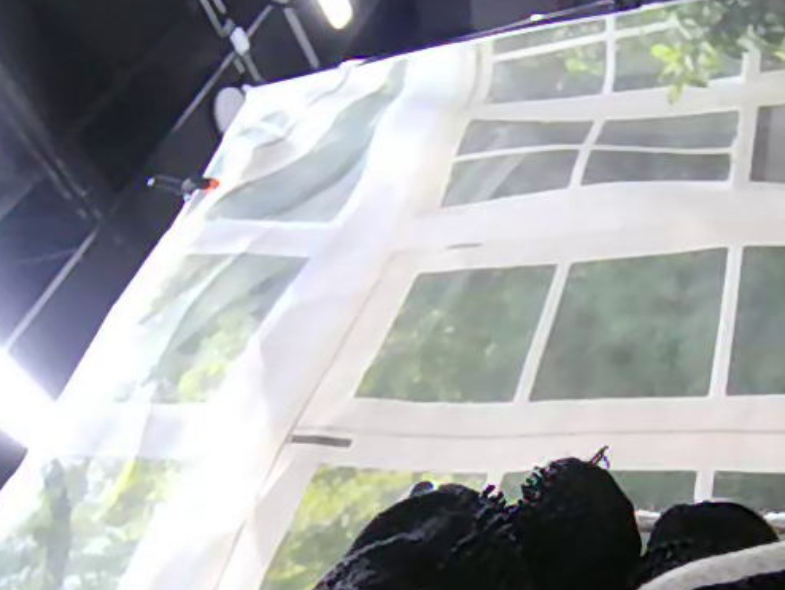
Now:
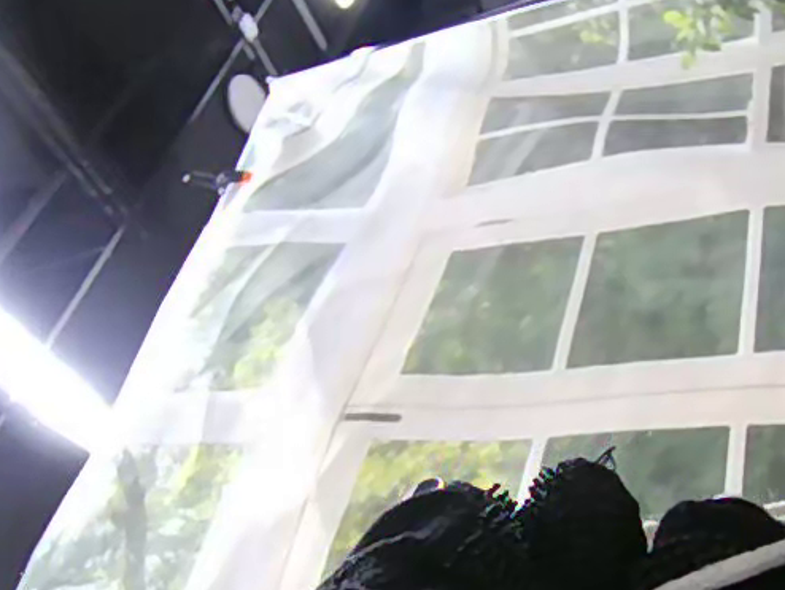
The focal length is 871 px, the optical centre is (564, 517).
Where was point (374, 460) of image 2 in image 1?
[318, 486]
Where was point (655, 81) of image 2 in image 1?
[639, 114]
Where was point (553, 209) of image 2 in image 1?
[527, 235]
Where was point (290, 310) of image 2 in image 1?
[244, 324]
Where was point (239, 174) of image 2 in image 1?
[206, 180]
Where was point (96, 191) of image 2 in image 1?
[70, 193]
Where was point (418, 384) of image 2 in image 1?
[372, 408]
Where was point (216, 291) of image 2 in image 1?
[170, 299]
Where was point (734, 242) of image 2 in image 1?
[711, 280]
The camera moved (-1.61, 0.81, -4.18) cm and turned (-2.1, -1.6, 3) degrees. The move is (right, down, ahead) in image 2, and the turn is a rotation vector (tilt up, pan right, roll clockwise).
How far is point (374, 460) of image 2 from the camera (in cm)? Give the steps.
Same point in image 1: (318, 486)
Lens distortion: small
With the camera's turn undone = (318, 486) rotated by (2.1, 1.6, -3) degrees = (342, 467)
Shift in x = 342 − 374 = -32 px
Pixels from centre = 342 − 564 = -222 px
Depth = (focal length × move right − pixels from centre × move ahead) / shift = (871 × (-1.61) − (-222) × (-4.18)) / (-32) = (-1402.31 − 927.96) / (-32) = -2330.27 / (-32) = 72.8 cm
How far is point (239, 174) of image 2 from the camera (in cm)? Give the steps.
Same point in image 1: (206, 180)
Lens distortion: small
With the camera's turn undone = (206, 180) rotated by (2.1, 1.6, -3) degrees = (211, 166)
Shift in x = 211 − 239 = -28 px
Pixels from centre = 211 − 564 = -353 px
Depth = (focal length × move right − pixels from centre × move ahead) / shift = (871 × (-1.61) − (-353) × (-4.18)) / (-28) = (-1402.31 − 1475.54) / (-28) = -2877.85 / (-28) = 102.8 cm
